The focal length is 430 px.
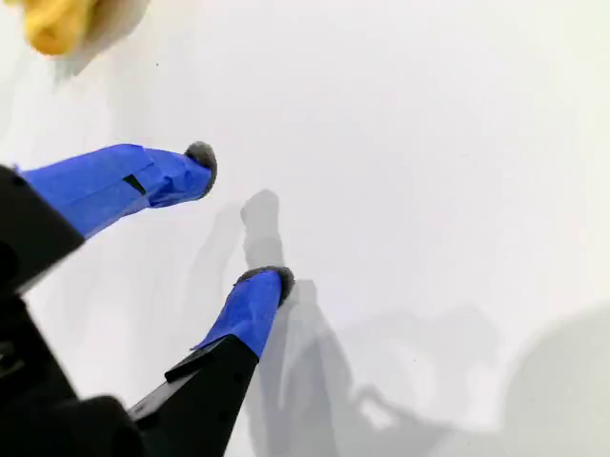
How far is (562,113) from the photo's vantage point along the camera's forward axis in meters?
0.127

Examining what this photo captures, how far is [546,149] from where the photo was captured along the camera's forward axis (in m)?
0.129

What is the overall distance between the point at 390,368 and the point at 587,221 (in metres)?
0.075

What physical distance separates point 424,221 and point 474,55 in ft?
0.184

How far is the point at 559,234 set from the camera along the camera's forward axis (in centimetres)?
12.5

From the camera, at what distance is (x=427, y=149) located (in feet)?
0.476

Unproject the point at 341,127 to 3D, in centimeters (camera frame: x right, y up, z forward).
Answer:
(1.2, 3.8, 16.1)

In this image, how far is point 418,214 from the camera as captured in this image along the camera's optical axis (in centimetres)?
14.4

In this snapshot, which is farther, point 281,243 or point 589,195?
point 281,243

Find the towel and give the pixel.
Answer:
[50, 24]

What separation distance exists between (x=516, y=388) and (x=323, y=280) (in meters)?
0.069

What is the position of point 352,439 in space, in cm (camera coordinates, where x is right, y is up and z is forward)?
(1.5, -7.3, 14.9)

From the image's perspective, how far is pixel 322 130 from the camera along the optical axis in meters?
0.165

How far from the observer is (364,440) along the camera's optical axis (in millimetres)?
147

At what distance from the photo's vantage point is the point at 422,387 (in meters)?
0.140
